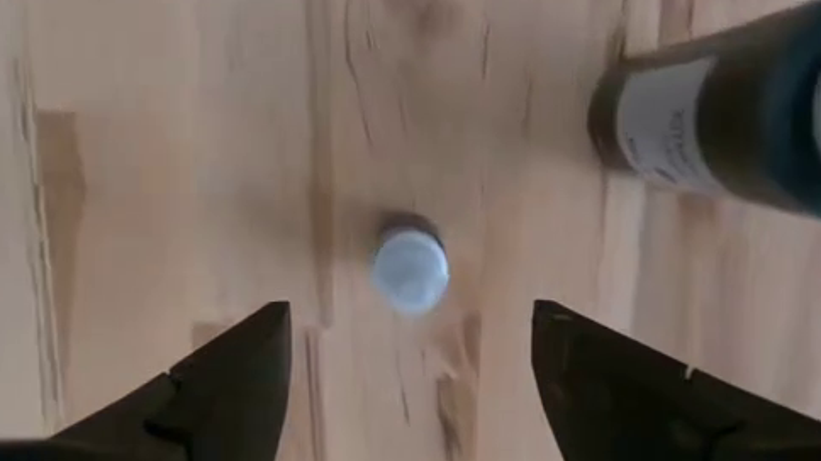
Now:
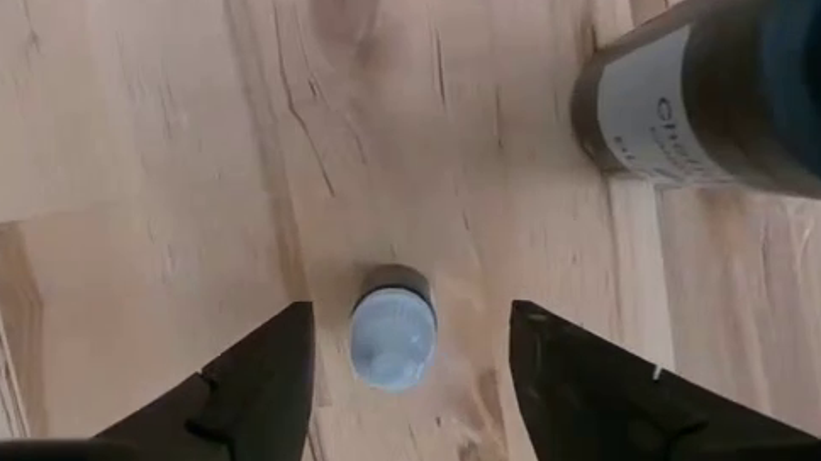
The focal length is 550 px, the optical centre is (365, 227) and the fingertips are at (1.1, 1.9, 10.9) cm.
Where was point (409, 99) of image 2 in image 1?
[454, 69]
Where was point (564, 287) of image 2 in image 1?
[553, 256]
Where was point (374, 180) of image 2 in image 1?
[408, 135]
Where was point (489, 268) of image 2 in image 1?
[493, 230]
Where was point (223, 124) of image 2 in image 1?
[282, 60]
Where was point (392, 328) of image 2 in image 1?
[419, 263]
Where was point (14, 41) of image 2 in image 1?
out of view
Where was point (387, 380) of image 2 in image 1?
[409, 302]
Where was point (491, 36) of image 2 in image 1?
[535, 27]
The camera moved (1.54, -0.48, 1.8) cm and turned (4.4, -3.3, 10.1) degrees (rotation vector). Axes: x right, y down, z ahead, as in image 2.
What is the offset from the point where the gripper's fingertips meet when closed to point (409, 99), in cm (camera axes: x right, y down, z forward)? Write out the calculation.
In image 1: (454, 69)
Lens distortion: small
Corrected for the turn = (454, 69) rotated by (-4.4, 3.3, -10.1) degrees = (459, 97)
Disparity in x = 459 − 409 = 50 px
Pixels from centre = 459 − 365 = 94 px
Depth = (focal length × move right − pixels from centre × move ahead) ÷ disparity = (550 × 1.54 − 94 × 1.8) ÷ 50 = (847 − 169.2) ÷ 50 = 677.8 ÷ 50 = 13.6 cm
Right of the camera = (x − centre x) × depth ÷ focal length = (409 − 365) × 13.6 ÷ 550 = 1.1 cm
Down from the camera = (y − centre y) × depth ÷ focal length = (99 − 227) × 13.6 ÷ 550 = -3.2 cm
From the fingertips = (right, down, depth) − fingertips = (1.1, -3.2, 13.6) − (1.1, 1.9, 10.9) = (0.0, -5.1, 2.7) cm
Would closing now pinch that exact spot? no
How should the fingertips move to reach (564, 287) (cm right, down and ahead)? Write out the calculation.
In image 1: (553, 256)
Lens distortion: small
Corrected for the turn = (553, 256) rotated by (-4.4, 3.3, -10.1) degrees = (596, 262)
Disparity in x = 596 − 564 = 32 px
Pixels from centre = 596 − 365 = 231 px
Depth = (focal length × move right − pixels from centre × move ahead) ÷ disparity = (550 × 1.54 − 231 × 1.8) ÷ 32 = (847 − 415.8) ÷ 32 = 431.2 ÷ 32 = 13.5 cm
Right of the camera = (x − centre x) × depth ÷ focal length = (564 − 365) × 13.5 ÷ 550 = 4.9 cm
Down from the camera = (y − centre y) × depth ÷ focal length = (287 − 227) × 13.5 ÷ 550 = 1.5 cm
From the fingertips = (right, down, depth) − fingertips = (4.9, 1.5, 13.5) − (1.1, 1.9, 10.9) = (3.8, -0.4, 2.6) cm
Would closing now pinch that exact spot? no
